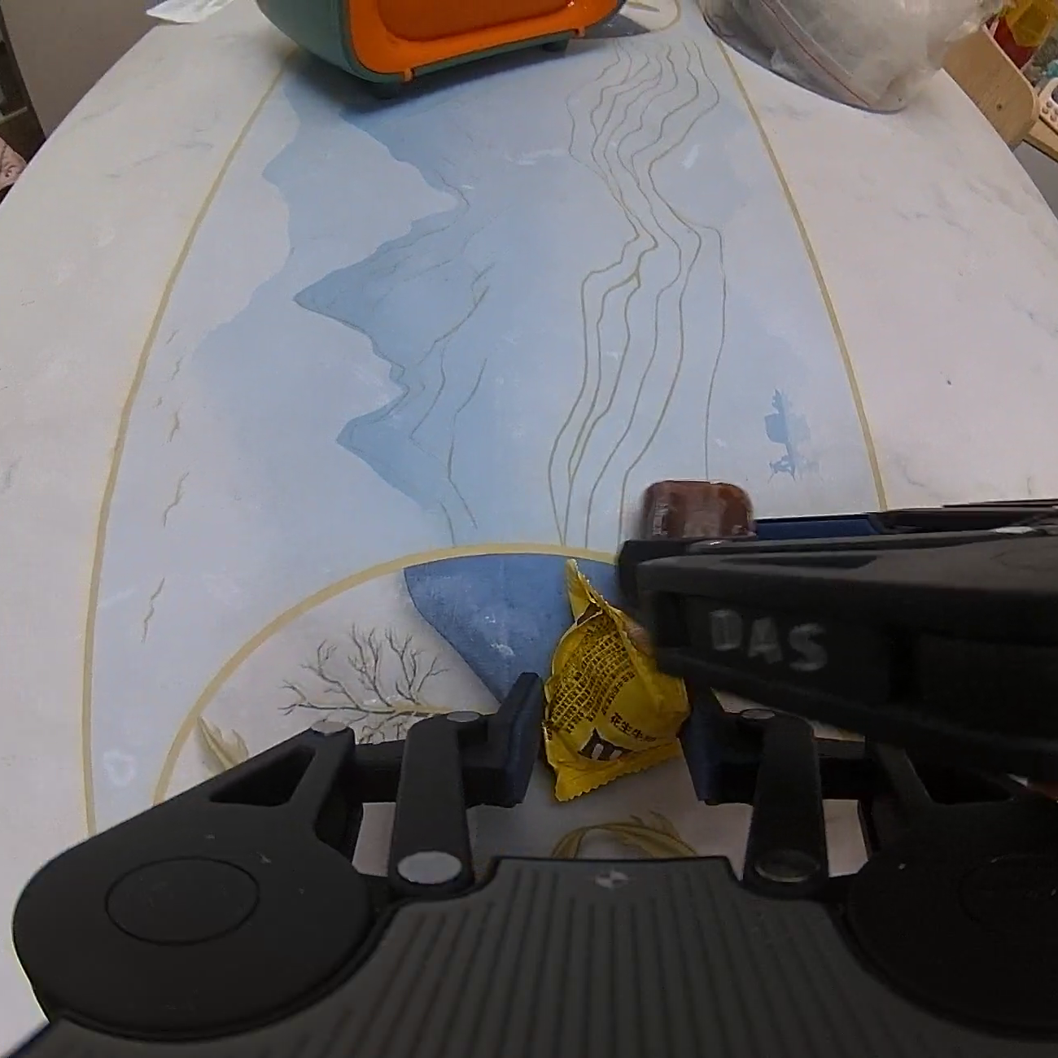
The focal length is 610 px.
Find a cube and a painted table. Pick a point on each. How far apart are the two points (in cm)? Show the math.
Cube: pixel (697, 506), depth ≈ 17.4 cm
Painted table: pixel (211, 365), depth ≈ 18.2 cm
Difference across the image ≈ 18.0 cm
Depth difference = 18.2 - 17.4 = 0.8 cm
Distance = sqrt(difference across the image^2 + depth difference^2) = sqrt(18.0^2 + 0.8^2) = 18.0 cm
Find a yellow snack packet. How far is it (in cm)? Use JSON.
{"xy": [609, 710], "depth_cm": 15.0}
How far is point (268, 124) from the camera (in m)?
0.224
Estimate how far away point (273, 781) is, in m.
0.074
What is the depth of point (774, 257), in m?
0.256
